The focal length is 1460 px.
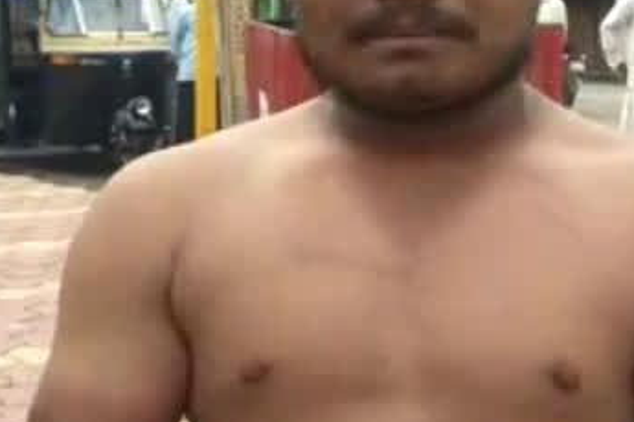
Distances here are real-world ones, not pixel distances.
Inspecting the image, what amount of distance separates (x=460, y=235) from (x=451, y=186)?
0.05 metres

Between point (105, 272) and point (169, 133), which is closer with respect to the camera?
point (105, 272)

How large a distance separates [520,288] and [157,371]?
13.6 inches

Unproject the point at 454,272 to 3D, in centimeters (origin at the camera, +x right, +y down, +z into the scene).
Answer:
(13, 6, 135)

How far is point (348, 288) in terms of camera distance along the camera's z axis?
1346 mm

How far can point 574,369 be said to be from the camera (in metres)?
1.30

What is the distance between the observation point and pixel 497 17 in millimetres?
1321

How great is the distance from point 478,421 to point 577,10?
86.5 ft

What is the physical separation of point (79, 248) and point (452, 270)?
1.17ft

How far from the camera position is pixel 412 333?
1324mm

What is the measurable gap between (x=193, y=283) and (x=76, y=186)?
32.7 ft

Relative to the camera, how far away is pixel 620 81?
74.3 ft

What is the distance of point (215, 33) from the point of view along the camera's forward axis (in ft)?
15.3

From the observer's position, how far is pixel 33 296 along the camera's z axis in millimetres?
6402

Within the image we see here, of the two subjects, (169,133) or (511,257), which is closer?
(511,257)

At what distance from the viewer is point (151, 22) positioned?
12273mm

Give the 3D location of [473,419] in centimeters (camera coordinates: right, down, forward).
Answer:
(14, 19, 130)

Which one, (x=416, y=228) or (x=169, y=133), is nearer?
(x=416, y=228)

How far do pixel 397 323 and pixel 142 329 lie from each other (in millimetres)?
239

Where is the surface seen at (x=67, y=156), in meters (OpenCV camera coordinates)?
(-2.29, -0.50, 13.77)

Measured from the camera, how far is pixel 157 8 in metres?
12.3
